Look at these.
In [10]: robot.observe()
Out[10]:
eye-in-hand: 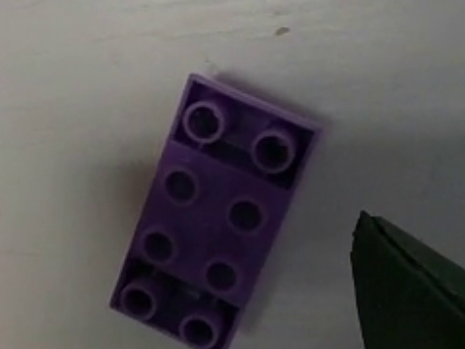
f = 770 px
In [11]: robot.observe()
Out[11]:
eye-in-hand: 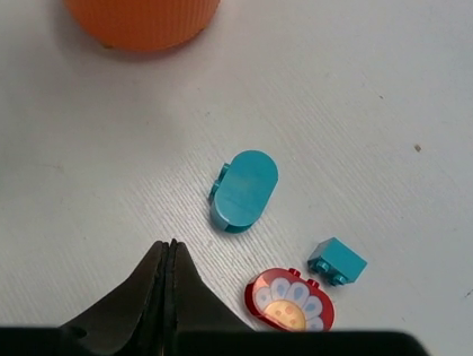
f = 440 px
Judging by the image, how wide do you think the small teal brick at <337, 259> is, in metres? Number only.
0.037
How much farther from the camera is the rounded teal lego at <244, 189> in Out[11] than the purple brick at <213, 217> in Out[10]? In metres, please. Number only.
0.163
